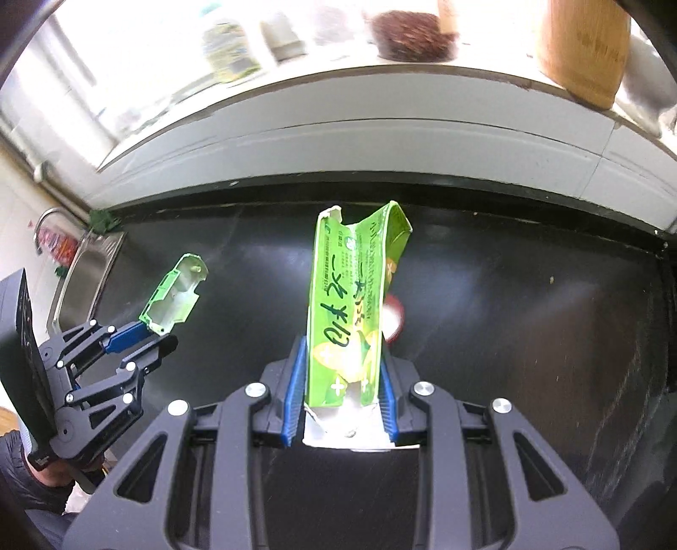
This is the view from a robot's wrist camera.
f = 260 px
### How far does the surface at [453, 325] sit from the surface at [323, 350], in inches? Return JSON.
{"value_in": 6.8}

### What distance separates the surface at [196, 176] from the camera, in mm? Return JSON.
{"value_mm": 360}

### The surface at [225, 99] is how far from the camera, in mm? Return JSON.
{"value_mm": 220}

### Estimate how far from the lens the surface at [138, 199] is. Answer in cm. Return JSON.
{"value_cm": 45.7}

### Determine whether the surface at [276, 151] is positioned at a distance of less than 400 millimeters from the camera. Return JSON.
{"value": true}

